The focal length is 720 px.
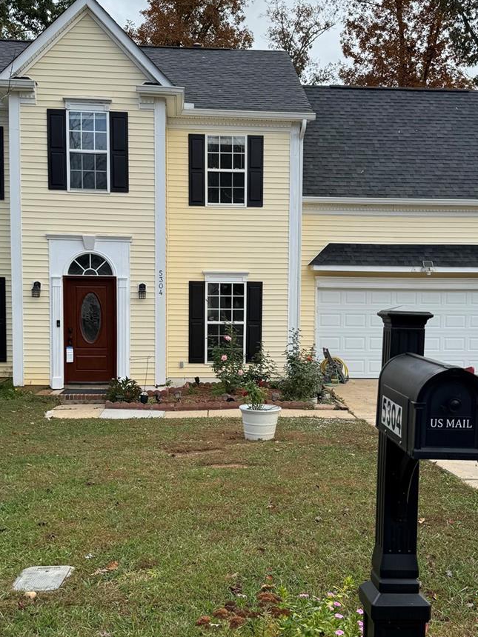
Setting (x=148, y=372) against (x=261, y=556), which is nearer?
(x=261, y=556)

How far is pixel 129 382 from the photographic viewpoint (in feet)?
42.3

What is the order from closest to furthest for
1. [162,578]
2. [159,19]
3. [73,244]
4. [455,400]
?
[455,400], [162,578], [73,244], [159,19]

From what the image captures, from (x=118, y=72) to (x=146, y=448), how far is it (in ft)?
26.9

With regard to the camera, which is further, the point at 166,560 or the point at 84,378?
the point at 84,378

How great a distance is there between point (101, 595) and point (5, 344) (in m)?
11.2

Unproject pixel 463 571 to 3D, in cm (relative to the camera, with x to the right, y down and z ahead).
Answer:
(140, 158, 437)

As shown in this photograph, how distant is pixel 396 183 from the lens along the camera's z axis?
1631cm

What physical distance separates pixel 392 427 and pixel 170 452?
6.05 metres

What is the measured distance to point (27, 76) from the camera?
13580 mm

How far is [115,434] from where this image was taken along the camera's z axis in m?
9.49

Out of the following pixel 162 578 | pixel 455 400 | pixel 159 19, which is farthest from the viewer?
pixel 159 19

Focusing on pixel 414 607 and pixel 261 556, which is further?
pixel 261 556

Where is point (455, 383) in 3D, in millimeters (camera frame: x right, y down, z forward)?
(654, 197, 2157)

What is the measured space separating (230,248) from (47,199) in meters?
3.77

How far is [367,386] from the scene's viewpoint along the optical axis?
1480 cm

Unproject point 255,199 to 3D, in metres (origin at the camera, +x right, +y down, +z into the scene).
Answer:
(0.34, -2.43, 15.03)

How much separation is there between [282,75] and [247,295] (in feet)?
16.9

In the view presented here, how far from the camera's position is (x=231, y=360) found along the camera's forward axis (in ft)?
42.3

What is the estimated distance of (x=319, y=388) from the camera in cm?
1279

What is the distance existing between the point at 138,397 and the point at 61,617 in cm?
907

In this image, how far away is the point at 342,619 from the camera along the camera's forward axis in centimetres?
287

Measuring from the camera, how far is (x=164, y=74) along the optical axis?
1482 centimetres
